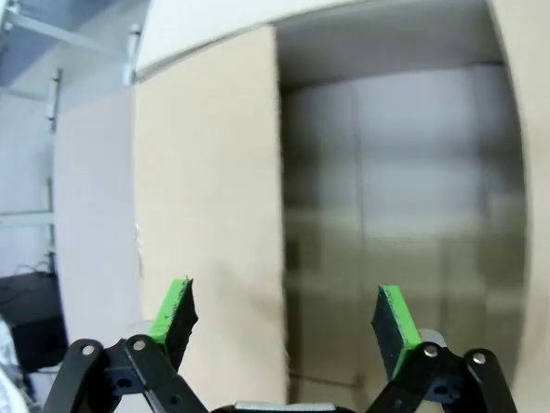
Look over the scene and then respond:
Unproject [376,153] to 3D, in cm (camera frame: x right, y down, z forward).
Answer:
(7.4, -3.9, 23.6)

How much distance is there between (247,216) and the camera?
0.163 meters

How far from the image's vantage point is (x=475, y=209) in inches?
7.98

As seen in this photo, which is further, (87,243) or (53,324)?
(53,324)

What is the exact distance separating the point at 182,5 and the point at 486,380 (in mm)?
248

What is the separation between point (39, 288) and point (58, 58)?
167.1cm

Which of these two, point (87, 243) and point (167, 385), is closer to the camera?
point (167, 385)

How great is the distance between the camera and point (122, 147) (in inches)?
14.83

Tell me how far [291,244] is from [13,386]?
1513mm

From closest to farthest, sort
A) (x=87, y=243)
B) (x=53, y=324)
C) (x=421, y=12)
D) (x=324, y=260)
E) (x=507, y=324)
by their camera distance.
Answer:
(x=421, y=12), (x=507, y=324), (x=324, y=260), (x=87, y=243), (x=53, y=324)

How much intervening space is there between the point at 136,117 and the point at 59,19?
2848mm

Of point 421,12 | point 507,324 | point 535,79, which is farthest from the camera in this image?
point 507,324

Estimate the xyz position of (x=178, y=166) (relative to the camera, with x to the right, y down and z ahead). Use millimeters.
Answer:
(-55, -23, 186)

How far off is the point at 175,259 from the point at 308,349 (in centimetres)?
14.7

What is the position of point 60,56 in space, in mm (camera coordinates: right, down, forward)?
(-1590, -1122, 1971)

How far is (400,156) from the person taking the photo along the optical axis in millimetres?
228

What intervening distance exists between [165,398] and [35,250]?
270.7cm

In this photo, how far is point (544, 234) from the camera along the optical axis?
10.2 cm

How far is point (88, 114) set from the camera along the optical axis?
0.414 metres

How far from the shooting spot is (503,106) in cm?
18.8

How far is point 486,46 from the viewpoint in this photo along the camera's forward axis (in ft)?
0.551

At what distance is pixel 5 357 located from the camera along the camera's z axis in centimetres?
101.5
